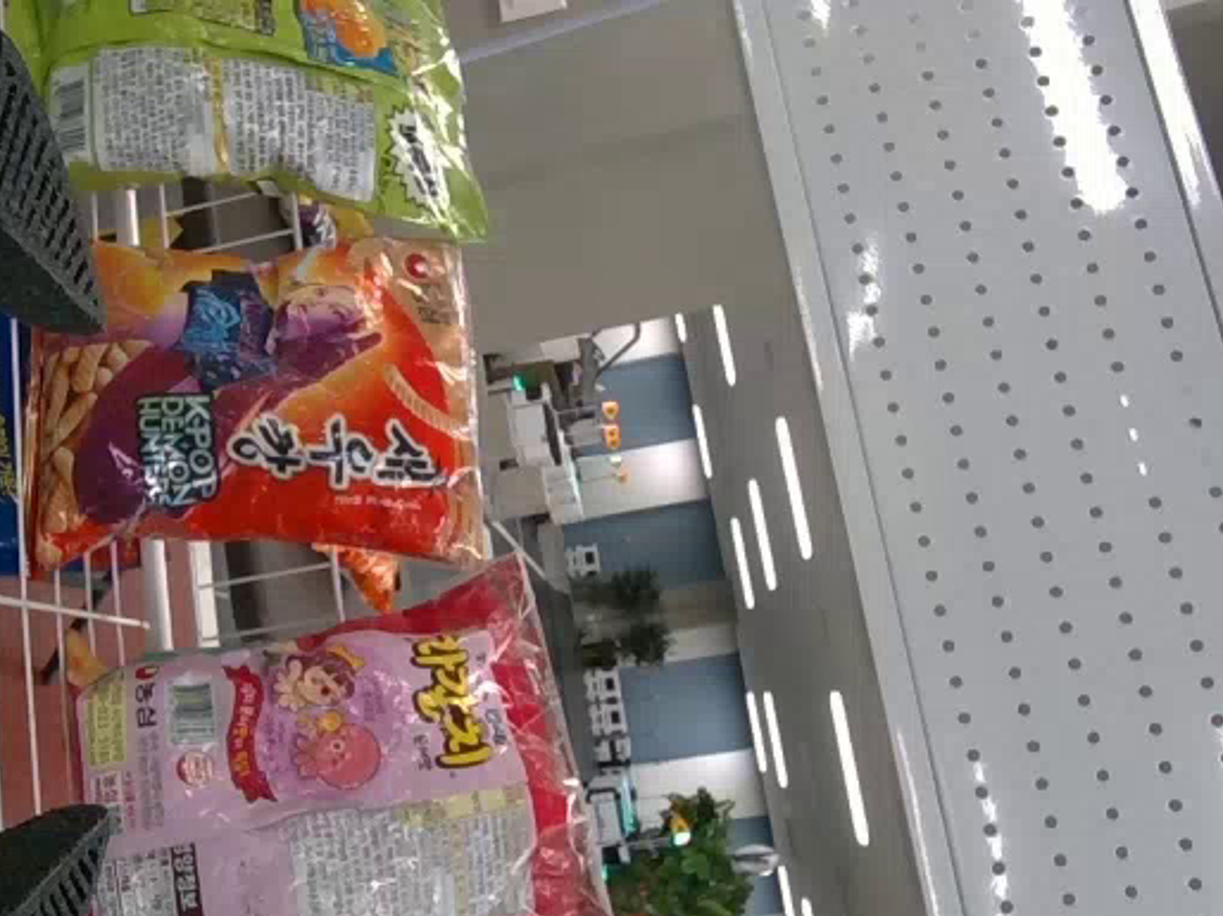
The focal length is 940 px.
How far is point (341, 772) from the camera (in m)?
0.37
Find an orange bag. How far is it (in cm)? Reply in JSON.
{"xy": [286, 398], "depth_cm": 39.7}
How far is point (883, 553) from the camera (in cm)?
41.6
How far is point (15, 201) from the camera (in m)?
0.13
